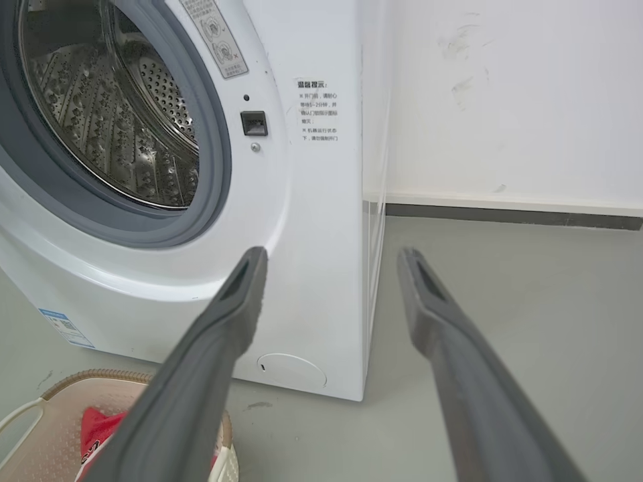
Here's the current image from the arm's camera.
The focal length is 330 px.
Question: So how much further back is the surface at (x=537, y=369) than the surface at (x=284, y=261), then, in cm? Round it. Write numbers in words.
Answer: Twenty-two centimetres.

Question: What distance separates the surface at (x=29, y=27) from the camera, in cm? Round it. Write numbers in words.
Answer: Forty-one centimetres.

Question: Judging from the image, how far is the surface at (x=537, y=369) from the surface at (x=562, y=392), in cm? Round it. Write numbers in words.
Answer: Five centimetres.

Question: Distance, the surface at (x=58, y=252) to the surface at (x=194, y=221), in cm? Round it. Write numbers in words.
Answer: Twenty-seven centimetres.

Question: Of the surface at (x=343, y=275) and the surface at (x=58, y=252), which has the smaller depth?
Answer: The surface at (x=343, y=275).

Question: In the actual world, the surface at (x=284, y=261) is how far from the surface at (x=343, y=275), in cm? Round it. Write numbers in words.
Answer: Seven centimetres.

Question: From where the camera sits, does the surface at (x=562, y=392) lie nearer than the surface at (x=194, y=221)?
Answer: No.

